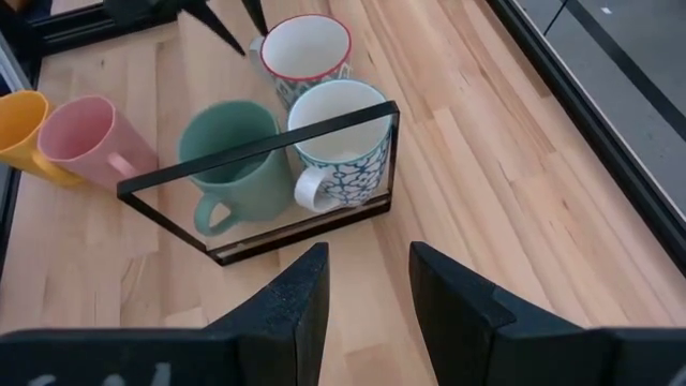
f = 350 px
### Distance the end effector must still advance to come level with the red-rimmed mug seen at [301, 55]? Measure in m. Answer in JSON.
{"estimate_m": 0.290}

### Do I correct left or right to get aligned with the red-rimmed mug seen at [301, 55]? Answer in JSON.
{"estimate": "left"}

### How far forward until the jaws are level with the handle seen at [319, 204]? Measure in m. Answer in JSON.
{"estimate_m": 0.174}

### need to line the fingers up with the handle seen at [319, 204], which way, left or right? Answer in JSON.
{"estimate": "left"}

